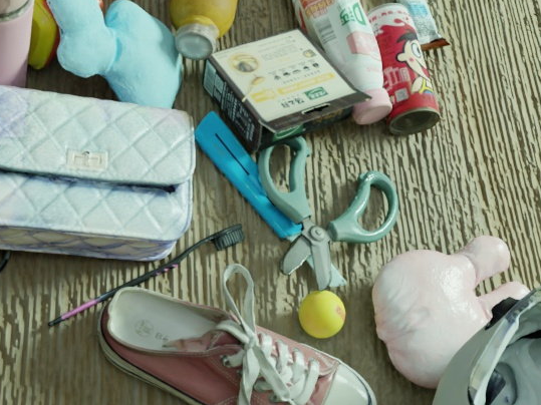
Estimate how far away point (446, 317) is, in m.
0.80
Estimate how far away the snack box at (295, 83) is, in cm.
88.1
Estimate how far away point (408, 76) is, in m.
0.93
